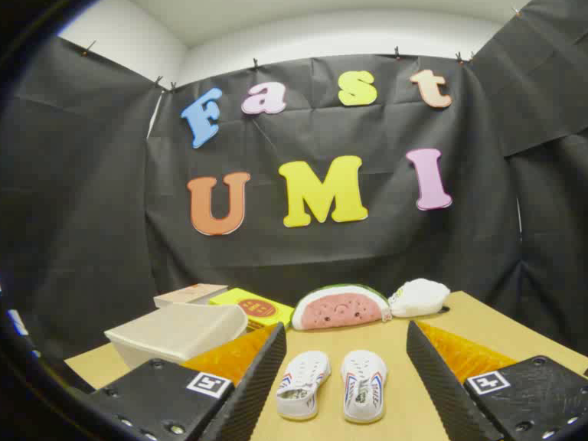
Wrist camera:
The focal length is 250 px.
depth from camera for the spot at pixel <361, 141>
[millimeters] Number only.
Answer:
1015
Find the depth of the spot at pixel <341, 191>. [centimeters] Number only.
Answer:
101.3
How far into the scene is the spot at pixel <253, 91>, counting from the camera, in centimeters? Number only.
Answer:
114.4
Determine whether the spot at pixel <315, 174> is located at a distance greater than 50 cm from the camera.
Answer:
yep
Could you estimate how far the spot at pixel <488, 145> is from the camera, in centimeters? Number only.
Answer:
80.3
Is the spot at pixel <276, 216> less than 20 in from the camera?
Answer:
nope
